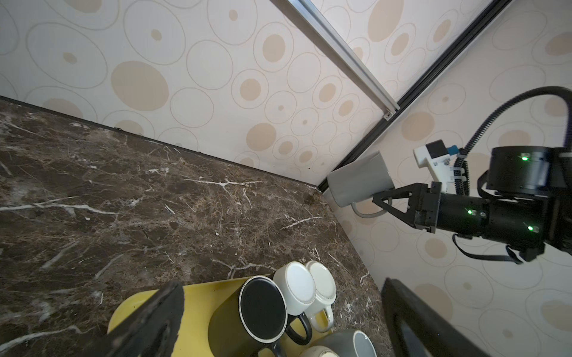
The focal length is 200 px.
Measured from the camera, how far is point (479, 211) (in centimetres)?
28.7

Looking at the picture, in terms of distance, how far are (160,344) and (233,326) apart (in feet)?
0.691

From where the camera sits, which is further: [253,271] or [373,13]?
[373,13]

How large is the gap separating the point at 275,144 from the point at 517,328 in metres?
0.798

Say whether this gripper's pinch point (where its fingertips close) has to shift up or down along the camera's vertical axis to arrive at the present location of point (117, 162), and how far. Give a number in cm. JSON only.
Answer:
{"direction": "up", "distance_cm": 8.2}

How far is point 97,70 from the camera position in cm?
40.0

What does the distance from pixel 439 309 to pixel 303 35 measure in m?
0.831

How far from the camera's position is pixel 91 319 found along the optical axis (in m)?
0.241

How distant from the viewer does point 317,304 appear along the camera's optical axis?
1.239 feet

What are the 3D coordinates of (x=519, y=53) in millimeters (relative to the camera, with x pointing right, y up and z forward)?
(682, 339, 576)

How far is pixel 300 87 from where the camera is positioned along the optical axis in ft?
1.943

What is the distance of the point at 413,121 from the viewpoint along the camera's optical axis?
0.755 m

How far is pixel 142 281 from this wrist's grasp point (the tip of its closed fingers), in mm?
303

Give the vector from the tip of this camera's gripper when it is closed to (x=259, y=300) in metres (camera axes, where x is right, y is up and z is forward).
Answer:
(-0.032, -0.108, 0.186)

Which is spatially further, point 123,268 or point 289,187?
point 289,187

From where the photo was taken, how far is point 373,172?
37.2 centimetres

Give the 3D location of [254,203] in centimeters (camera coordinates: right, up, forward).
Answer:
(-8.3, -6.5, 57.2)

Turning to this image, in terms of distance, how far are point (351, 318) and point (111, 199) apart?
22.62 inches

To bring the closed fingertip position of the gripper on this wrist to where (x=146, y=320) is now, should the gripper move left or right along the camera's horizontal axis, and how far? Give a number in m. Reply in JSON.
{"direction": "left", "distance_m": 0.047}

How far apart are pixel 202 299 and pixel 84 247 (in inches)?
7.12

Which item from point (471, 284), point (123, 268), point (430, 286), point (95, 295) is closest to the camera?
point (95, 295)

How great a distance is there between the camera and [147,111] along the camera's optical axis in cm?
48.3

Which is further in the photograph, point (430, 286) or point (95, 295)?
point (430, 286)

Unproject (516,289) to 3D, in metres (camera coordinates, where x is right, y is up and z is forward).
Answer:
(0.594, -0.263, 0.508)

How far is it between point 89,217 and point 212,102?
1.142 feet

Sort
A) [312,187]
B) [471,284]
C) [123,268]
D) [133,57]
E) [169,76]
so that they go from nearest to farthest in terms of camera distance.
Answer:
[123,268], [133,57], [169,76], [471,284], [312,187]

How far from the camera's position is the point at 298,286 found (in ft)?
1.084
